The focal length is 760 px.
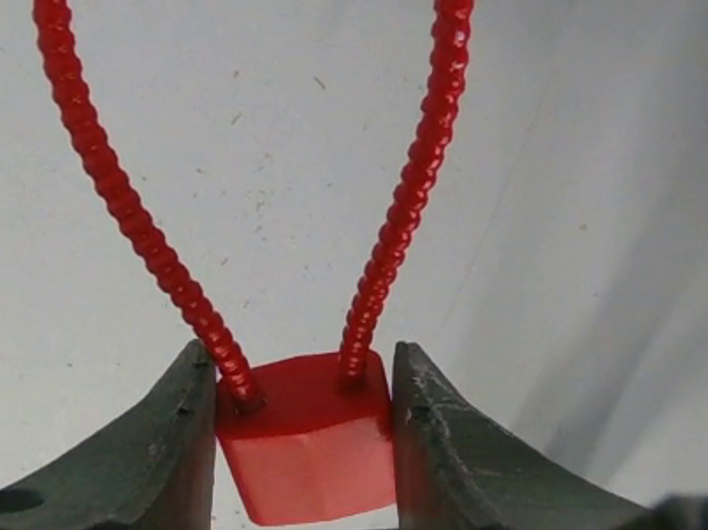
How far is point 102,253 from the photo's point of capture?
29.1cm

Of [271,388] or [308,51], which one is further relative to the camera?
[308,51]

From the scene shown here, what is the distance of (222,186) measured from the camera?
11.93 inches

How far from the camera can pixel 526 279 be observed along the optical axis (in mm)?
420

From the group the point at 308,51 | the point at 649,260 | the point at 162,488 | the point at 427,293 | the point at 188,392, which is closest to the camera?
the point at 162,488

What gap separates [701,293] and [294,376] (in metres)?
0.442

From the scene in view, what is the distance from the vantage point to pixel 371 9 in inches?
11.74

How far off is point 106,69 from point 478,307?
234 mm

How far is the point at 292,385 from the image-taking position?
0.142 m

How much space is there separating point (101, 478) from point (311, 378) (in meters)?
0.065

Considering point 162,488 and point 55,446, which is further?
point 55,446

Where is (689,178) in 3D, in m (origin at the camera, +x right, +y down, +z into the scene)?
(0.195, -0.051, 0.447)

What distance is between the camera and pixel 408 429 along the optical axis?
124 millimetres

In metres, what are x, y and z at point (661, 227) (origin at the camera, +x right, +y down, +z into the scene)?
(0.182, -0.022, 0.457)

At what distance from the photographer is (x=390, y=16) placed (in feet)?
0.997

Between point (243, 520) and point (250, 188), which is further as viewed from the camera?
point (243, 520)

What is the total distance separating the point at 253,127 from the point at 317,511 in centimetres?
18.2

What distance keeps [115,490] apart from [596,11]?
341mm

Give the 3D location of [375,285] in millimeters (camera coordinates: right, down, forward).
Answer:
(3, 3, 128)

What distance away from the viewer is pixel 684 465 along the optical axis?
2.035ft

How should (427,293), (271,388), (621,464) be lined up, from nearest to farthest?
(271,388), (427,293), (621,464)

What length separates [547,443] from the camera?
508mm

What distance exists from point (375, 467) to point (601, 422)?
16.63 inches
